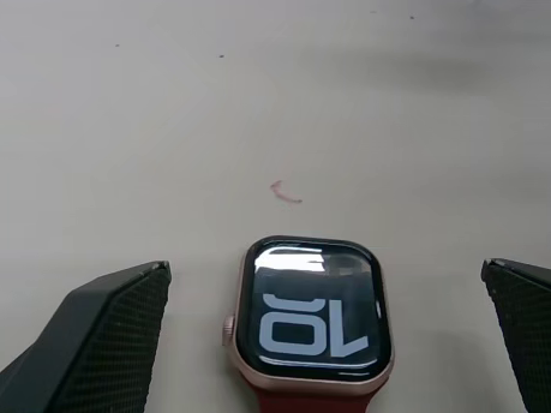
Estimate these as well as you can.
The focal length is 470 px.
| deeper object, pixel <378, 244> vs pixel <409, 358> | Pixel <378, 244>. |
| deeper object, pixel <367, 329> vs pixel <540, 301> | Pixel <367, 329>. |
| deeper object, pixel <535, 366> vs pixel <227, 349> | Pixel <227, 349>. |
| pixel <507, 270> depth from viewpoint | 90 millimeters. |
| straight-line distance pixel <540, 301> to pixel <507, 270> | 12 millimeters. |
